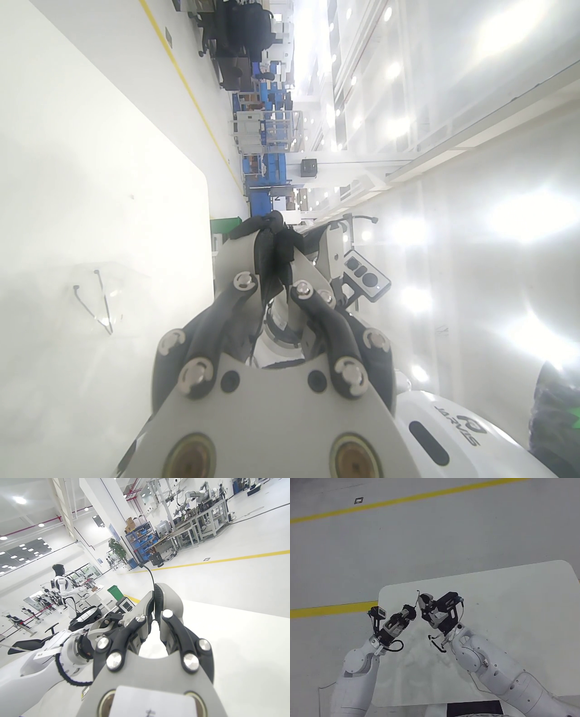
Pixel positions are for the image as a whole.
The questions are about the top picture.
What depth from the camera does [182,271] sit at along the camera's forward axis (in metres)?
0.551

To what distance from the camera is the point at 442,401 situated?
1.247 feet

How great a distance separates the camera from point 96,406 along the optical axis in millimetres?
269

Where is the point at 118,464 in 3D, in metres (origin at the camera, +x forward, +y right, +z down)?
(0.295, -0.234, 0.332)

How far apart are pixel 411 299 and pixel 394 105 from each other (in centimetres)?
436.0

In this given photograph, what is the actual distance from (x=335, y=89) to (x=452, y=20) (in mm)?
2500

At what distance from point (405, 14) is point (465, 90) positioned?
226.3cm

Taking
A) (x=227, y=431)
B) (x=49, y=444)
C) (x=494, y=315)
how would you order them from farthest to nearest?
(x=494, y=315) → (x=49, y=444) → (x=227, y=431)

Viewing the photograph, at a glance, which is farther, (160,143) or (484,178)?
(484,178)

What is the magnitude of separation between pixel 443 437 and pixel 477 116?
4.828 metres

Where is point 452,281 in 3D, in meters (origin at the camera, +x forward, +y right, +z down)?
(3.854, 3.312, 0.835)

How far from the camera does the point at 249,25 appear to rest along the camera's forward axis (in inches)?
109.05

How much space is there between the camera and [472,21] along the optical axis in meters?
3.229

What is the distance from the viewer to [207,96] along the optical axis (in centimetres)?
291.8

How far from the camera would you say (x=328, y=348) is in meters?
0.071

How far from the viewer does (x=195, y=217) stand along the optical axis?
662 millimetres

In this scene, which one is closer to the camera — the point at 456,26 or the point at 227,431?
the point at 227,431

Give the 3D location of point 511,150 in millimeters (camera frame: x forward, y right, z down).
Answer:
(3140, 3622, -1352)

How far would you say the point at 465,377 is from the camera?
3.664m

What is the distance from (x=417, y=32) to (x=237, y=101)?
3827 millimetres

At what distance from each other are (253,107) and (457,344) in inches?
252.38

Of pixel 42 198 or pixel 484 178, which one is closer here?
pixel 42 198

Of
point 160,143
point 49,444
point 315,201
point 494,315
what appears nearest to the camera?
point 49,444
